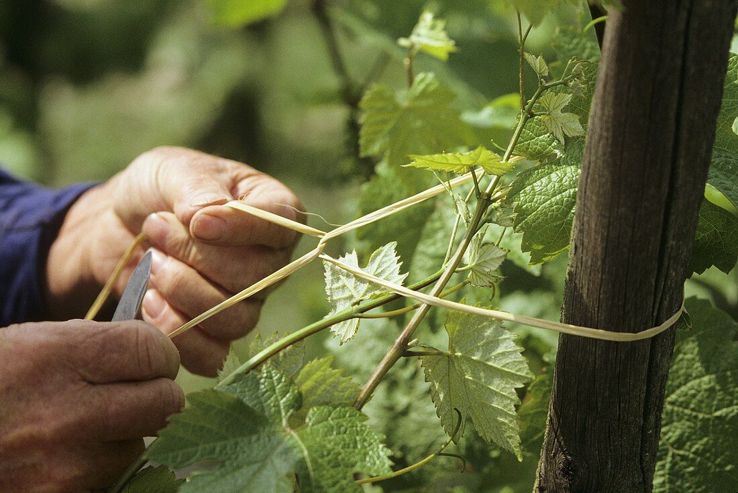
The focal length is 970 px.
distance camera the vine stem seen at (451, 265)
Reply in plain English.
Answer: Looking through the camera, the vine stem seen at (451, 265) is about 17.8 inches away.
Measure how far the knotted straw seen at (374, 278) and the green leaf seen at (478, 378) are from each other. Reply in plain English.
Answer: The knotted straw seen at (374, 278) and the green leaf seen at (478, 378) are 2.6 inches apart.
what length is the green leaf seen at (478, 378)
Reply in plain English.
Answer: The real-world length of the green leaf seen at (478, 378) comes to approximately 2.9 inches.
